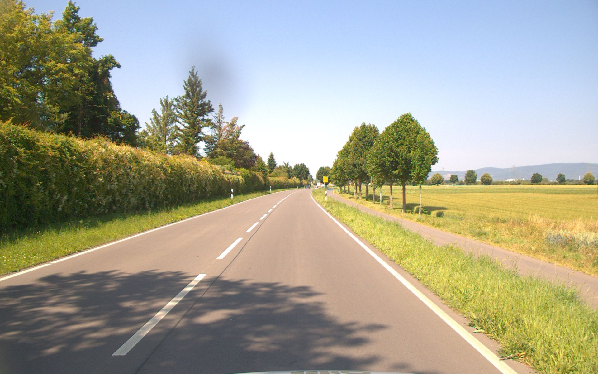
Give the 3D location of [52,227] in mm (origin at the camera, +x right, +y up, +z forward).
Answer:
(-7160, -1187, 14329)

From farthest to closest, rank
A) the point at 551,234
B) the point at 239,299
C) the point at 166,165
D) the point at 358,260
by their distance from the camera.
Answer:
the point at 166,165, the point at 551,234, the point at 358,260, the point at 239,299

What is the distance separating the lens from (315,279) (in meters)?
8.21

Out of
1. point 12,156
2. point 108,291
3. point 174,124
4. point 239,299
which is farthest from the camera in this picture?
point 174,124

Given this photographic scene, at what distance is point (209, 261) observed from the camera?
399 inches

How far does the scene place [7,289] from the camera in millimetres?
7481

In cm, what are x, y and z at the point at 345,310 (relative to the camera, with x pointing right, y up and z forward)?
(52, -149, 625)

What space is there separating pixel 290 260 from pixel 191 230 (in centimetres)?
765

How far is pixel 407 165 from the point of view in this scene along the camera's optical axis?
145 feet

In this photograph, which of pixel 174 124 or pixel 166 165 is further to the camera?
pixel 174 124

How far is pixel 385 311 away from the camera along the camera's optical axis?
20.6 feet

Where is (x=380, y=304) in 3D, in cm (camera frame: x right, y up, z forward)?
(101, -150, 658)

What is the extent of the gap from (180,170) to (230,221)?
40.1ft

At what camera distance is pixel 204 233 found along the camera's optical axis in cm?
1562

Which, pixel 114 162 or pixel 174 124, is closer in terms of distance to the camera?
pixel 114 162

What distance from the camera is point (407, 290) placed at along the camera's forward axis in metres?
7.39

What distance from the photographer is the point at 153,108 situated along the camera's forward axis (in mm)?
70065

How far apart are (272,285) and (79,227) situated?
991cm

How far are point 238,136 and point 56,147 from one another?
54086 millimetres

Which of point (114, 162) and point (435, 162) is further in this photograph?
point (435, 162)

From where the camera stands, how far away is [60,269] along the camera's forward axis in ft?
30.4

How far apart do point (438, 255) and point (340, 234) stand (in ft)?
20.2

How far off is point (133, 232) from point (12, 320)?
1023 centimetres
